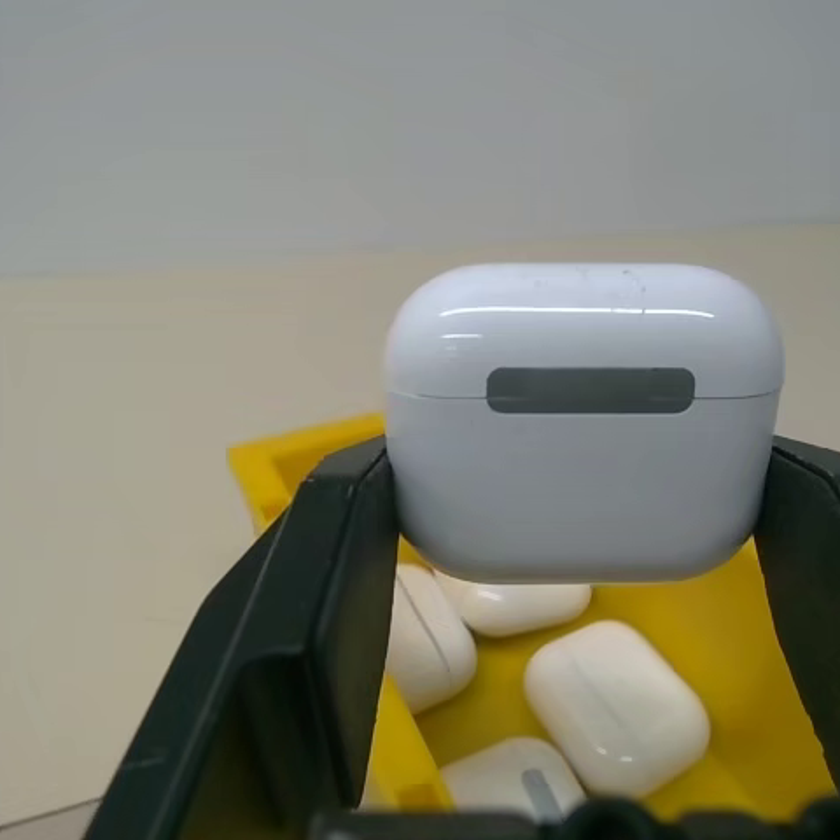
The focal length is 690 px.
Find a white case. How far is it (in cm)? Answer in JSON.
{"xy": [623, 718], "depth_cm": 19.7}
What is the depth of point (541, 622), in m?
0.23
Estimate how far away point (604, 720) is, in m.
0.20
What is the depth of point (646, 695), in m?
0.20
